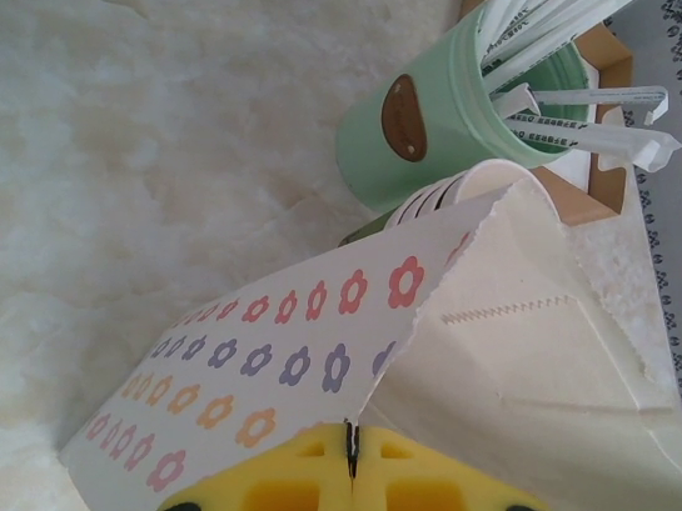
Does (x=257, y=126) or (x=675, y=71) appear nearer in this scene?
(x=257, y=126)

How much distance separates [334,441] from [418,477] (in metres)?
0.02

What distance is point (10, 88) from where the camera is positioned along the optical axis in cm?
29.7

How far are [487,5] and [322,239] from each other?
193 millimetres

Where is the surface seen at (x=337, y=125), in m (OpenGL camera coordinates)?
(-0.003, 0.107, -0.410)

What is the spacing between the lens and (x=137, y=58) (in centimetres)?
33.7

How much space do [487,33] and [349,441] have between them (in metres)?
0.28

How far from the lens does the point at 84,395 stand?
28.8 centimetres

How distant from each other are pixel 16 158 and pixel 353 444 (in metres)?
0.30

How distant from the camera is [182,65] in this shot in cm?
35.2

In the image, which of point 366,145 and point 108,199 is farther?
point 366,145

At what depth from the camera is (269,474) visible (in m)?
0.07

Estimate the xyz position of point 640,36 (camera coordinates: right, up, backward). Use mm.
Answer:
(421, 308, -690)

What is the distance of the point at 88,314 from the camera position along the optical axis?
11.68 inches

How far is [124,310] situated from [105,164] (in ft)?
0.31

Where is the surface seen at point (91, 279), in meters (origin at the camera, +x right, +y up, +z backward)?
(-0.152, -0.015, -0.301)

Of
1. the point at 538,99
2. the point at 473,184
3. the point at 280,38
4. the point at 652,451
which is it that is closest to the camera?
the point at 652,451

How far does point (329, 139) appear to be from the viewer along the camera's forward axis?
0.40 metres

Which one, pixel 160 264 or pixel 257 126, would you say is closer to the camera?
pixel 160 264

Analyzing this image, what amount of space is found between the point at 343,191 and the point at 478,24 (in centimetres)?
16.5

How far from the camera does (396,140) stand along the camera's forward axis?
1.114ft

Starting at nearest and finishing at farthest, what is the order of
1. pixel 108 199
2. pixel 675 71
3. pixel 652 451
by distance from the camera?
pixel 652 451, pixel 108 199, pixel 675 71

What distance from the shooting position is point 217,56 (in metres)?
0.37
